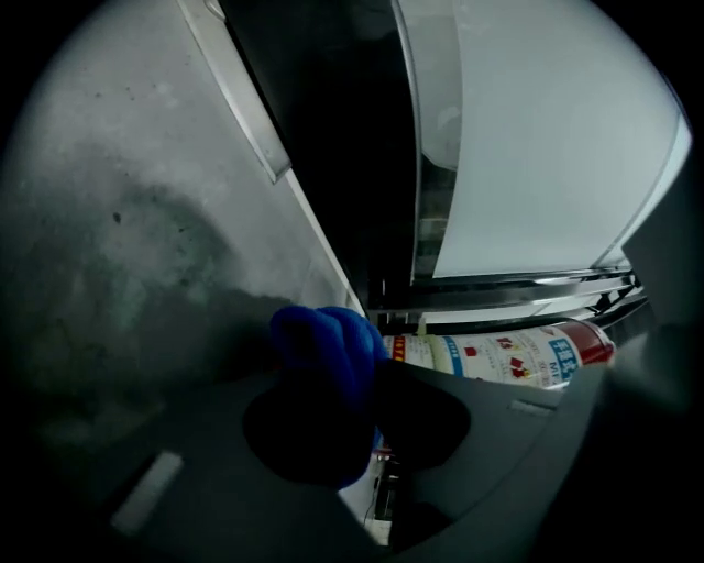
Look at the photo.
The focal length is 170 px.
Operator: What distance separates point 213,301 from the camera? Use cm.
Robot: 9.9
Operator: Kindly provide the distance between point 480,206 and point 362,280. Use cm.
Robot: 30.8
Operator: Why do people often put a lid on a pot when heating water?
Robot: A lid keeps the heat in, so the water boils faster.
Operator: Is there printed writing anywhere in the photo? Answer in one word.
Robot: Yes
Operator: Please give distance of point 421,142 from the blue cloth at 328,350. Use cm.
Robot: 24.5
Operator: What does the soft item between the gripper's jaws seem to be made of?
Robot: Soft fabric
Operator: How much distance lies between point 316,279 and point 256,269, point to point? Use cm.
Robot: 12.5
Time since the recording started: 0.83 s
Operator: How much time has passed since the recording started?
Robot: 0.83 s
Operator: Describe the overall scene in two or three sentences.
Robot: A dark gripper holds something soft and blue near a smooth grey surface. Beside it are a large pale panel, a dark gap and a cylindrical container with colourful printing. The picture is dim and has dark rounded edges.
